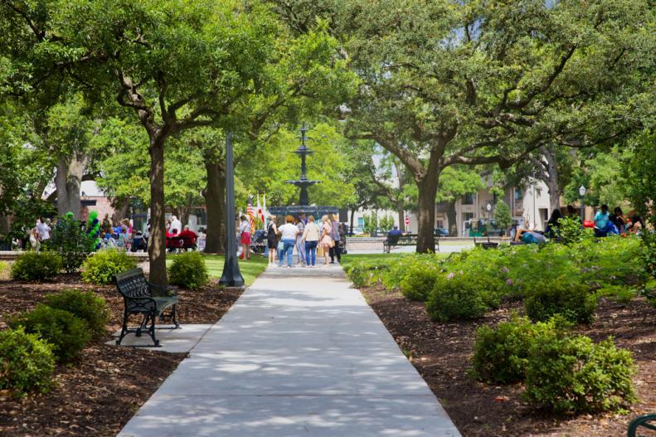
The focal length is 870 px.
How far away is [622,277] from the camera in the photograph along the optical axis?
520 inches

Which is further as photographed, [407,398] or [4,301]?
[4,301]

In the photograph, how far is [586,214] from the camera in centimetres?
7344

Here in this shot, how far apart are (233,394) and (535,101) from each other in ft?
71.0

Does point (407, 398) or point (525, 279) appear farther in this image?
point (525, 279)

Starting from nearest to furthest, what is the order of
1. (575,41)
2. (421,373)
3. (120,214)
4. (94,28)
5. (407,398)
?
(407,398)
(421,373)
(94,28)
(575,41)
(120,214)

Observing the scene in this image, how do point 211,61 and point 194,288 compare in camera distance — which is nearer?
point 211,61

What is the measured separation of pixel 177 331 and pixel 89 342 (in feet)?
8.47

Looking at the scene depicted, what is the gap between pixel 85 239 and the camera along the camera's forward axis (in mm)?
19766

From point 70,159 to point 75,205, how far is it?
7.81ft

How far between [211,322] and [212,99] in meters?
4.74

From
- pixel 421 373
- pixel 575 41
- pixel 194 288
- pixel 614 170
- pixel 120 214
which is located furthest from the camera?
pixel 120 214

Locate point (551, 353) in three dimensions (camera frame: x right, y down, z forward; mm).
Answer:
(1698, 1025, 6602)

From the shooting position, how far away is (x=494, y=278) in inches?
569

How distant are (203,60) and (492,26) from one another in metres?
13.1

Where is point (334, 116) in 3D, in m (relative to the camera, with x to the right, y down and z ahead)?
(0.21, -3.27, 27.91)

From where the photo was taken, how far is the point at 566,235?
18328 millimetres

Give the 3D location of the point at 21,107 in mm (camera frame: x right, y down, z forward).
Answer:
(-6636, -2410, 18875)

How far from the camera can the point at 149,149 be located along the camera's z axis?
54.3ft

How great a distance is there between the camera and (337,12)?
25.2 metres

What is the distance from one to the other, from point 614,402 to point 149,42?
33.3 ft

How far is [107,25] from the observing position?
1377 centimetres

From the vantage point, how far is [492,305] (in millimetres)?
13086
